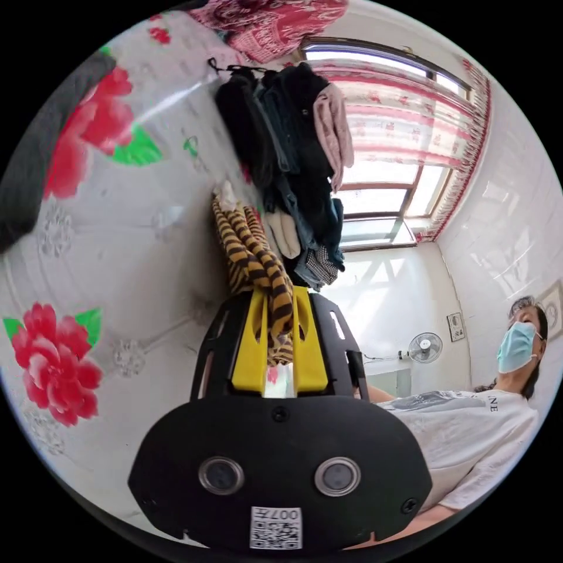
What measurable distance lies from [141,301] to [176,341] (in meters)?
0.07

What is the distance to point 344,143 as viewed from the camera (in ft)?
1.29

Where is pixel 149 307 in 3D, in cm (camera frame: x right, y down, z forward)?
(-14.5, 2.4, 14.4)

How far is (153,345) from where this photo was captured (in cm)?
14.1

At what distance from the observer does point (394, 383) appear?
2080 mm

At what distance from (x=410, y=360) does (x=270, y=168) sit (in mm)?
3177

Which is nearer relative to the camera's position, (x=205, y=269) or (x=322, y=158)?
(x=205, y=269)

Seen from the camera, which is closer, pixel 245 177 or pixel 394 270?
pixel 245 177

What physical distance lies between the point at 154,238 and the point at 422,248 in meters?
4.04

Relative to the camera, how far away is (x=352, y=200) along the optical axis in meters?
2.47

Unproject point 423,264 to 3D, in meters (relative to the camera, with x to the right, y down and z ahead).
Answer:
(2.813, -0.423, 2.557)

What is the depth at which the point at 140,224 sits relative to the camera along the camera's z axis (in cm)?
13.2

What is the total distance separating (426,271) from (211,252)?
370.6 centimetres

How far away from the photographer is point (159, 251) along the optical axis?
0.16m

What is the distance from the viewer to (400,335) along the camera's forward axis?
2.28 metres

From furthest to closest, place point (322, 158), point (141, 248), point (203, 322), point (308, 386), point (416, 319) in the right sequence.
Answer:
point (416, 319) → point (322, 158) → point (203, 322) → point (141, 248) → point (308, 386)

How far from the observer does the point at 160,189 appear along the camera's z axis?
0.15 metres

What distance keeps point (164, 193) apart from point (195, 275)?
0.13 meters

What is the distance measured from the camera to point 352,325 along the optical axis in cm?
254.5

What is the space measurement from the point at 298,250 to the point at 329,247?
164 millimetres

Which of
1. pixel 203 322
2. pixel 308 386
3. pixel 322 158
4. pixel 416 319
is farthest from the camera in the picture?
pixel 416 319

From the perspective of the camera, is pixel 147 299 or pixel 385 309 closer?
pixel 147 299

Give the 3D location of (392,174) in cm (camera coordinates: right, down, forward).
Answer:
(169.8, -172.1, 185.5)
